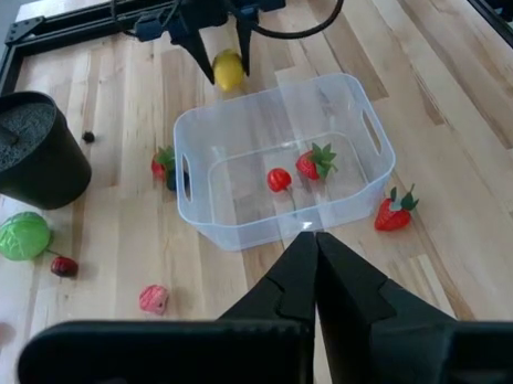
Which way should I push the strawberry near (394, 211) to get it farther from the lemon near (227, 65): right or left, from the camera's view?
Answer:
right
Which way should the camera pan to bring the strawberry near (394, 211) to the centre of the view, left or right?
Answer:
right
In top-left-origin pixel coordinates, would checking whether the y of the strawberry near (394, 211) exceeds the y of the lemon return true?
Answer:
yes
Scanning the camera image from right to left, does the lemon show up later than the gripper?
Answer:
yes
